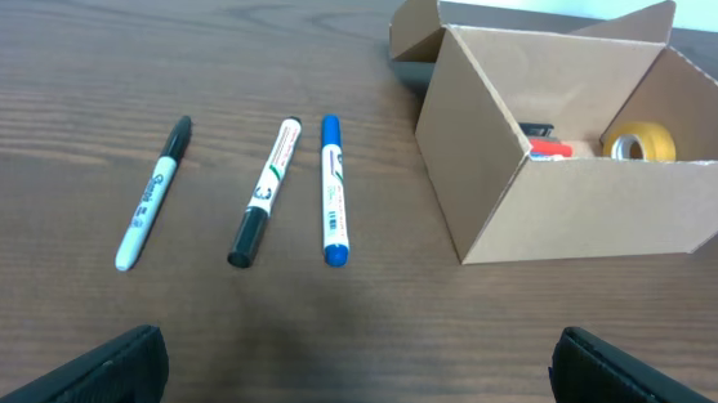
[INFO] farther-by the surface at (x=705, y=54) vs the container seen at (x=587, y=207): 0.348 metres
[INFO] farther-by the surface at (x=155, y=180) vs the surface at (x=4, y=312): 0.059 metres
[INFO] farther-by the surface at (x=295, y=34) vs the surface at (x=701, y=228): 0.168 metres
